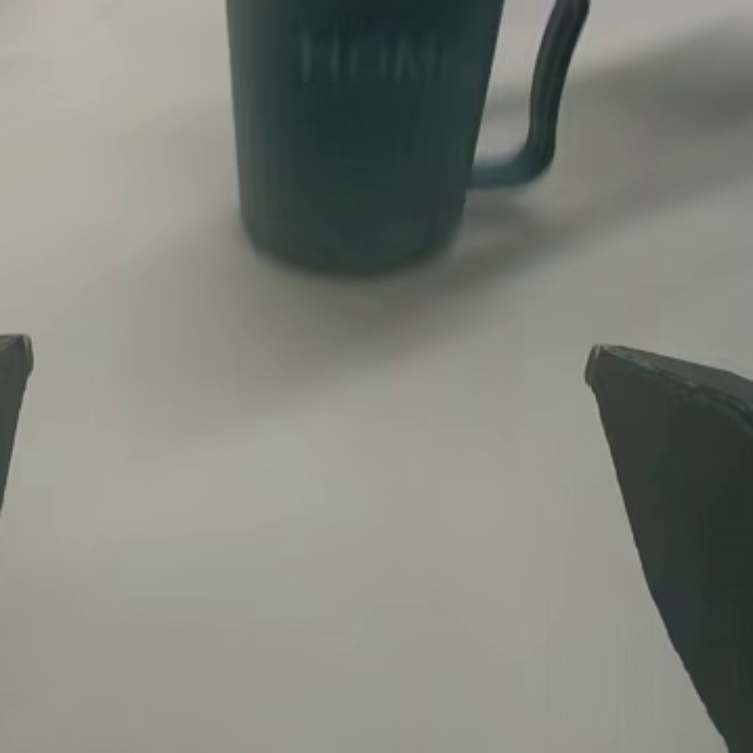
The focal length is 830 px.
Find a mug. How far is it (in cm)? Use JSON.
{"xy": [361, 63], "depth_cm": 20.4}
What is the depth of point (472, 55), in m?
0.213
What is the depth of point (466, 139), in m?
0.232
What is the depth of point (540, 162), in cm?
25.5
